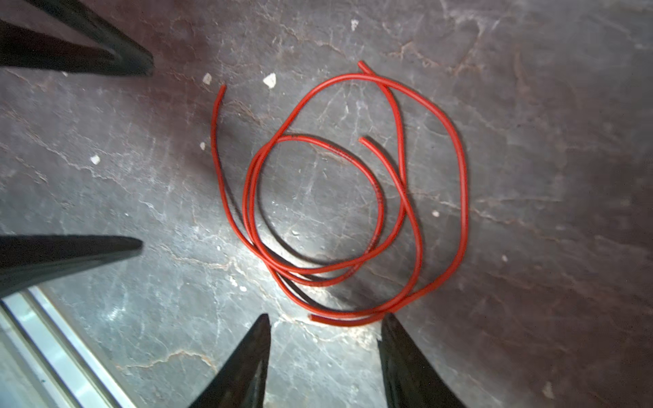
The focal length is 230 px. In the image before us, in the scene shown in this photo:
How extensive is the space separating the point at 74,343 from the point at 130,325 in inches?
2.45

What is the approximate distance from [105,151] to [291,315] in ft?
0.62

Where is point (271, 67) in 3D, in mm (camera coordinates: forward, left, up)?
(149, 33, 80)

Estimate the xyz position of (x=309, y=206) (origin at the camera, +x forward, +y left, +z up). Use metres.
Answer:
(0.142, 0.008, -0.004)

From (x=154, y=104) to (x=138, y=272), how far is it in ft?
0.39

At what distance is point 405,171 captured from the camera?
5.07 inches

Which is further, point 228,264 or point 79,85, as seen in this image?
point 79,85

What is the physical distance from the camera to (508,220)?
0.12 meters

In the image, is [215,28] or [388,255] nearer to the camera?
[388,255]

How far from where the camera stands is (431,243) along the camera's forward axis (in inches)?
4.93

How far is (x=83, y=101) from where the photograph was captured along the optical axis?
0.617 ft

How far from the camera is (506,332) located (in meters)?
0.12

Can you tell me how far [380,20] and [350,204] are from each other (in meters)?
0.10

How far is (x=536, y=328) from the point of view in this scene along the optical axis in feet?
0.37

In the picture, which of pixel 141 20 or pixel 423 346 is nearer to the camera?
pixel 423 346

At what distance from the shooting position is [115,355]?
0.18m

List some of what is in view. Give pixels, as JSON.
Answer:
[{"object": "red cables", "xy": [339, 320]}]

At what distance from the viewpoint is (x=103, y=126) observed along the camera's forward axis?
183 millimetres
